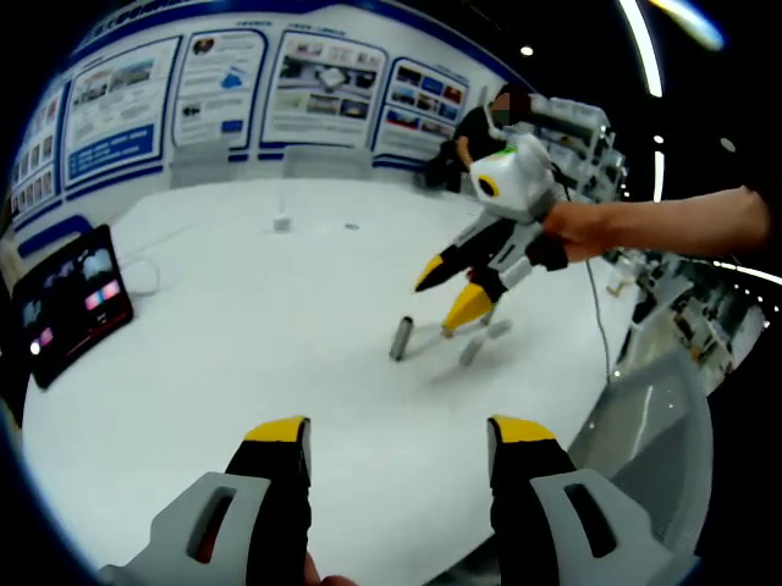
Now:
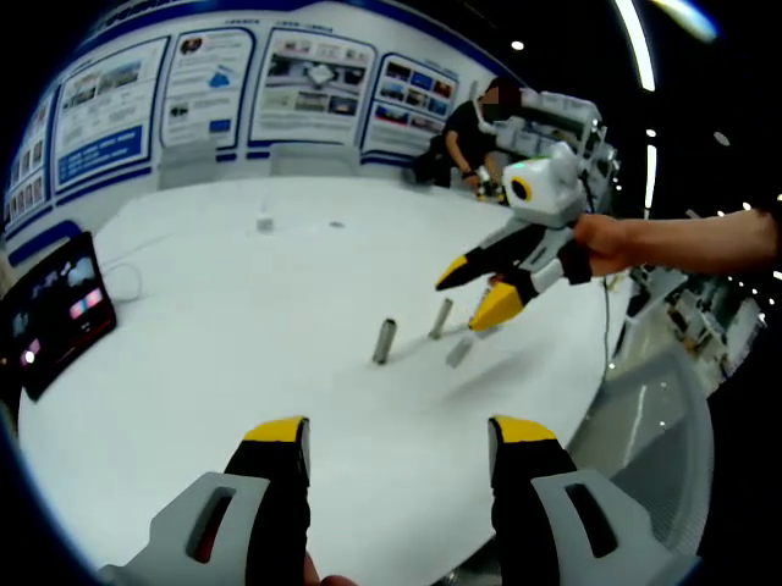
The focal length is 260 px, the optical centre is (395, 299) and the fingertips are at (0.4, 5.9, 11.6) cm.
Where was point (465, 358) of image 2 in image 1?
[476, 357]
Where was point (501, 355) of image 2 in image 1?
[510, 354]
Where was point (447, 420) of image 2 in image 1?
[452, 418]
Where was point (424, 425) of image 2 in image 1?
[427, 423]
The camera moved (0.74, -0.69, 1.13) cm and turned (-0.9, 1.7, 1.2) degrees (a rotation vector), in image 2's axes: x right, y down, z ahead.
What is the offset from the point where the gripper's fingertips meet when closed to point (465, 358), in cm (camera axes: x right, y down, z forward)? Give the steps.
Match in image 1: (476, 357)
Lens distortion: small
Without the rotation = (476, 357) rotated by (0.9, -1.7, -1.2) degrees = (468, 351)
Shift in y = 351 − 358 = -7 px, too small to triangulate
Depth by eye ≈ 31.2 cm
Right of the camera ≈ 8.8 cm
Down from the camera ≈ 7.5 cm
Offset = (right, down, depth) − fingertips = (8.8, 7.5, 31.2) − (0.4, 5.9, 11.6) = (8.4, 1.6, 19.6) cm
Between the fingers? no
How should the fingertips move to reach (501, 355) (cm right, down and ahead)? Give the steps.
Match in image 1: (510, 354)
Lens distortion: small
Without the rotation = (510, 354) rotated by (0.9, -1.7, -1.2) degrees = (502, 347)
Shift in y = 347 − 355 = -8 px, too small to triangulate
Depth by eye ≈ 33.0 cm
Right of the camera ≈ 14.6 cm
Down from the camera ≈ 7.8 cm
Offset = (right, down, depth) − fingertips = (14.6, 7.8, 33.0) − (0.4, 5.9, 11.6) = (14.2, 1.9, 21.4) cm
Between the fingers? no
